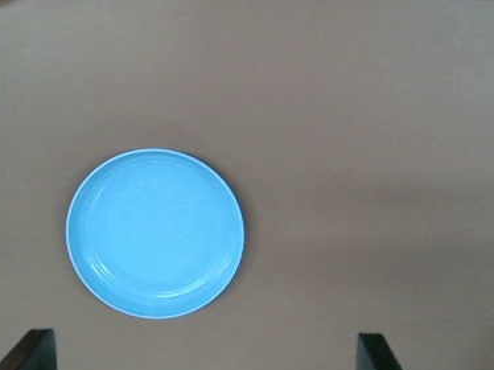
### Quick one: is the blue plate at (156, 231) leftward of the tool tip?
Yes.

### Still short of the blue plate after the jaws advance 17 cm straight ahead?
Yes.

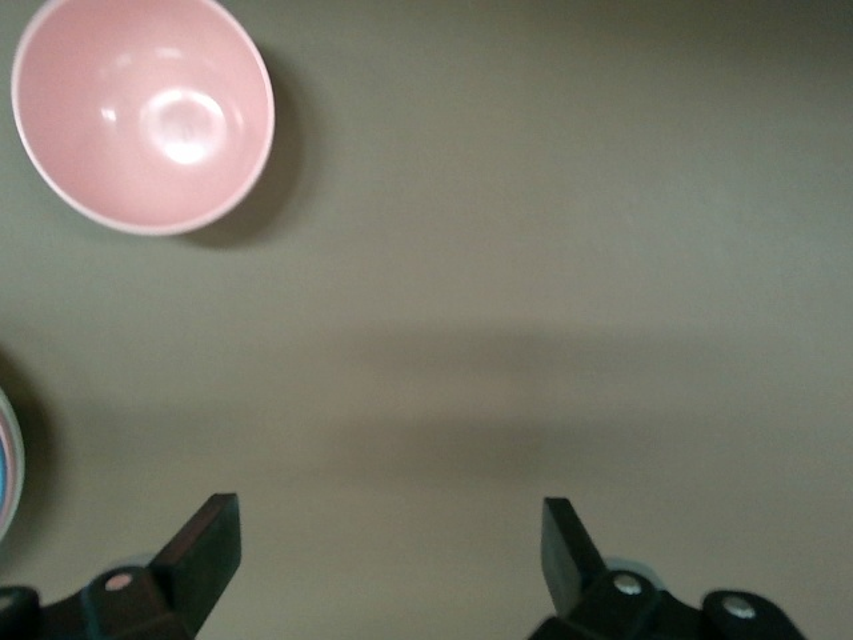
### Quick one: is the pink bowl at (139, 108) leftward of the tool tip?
Yes.

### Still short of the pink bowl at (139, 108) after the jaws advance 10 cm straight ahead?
Yes.

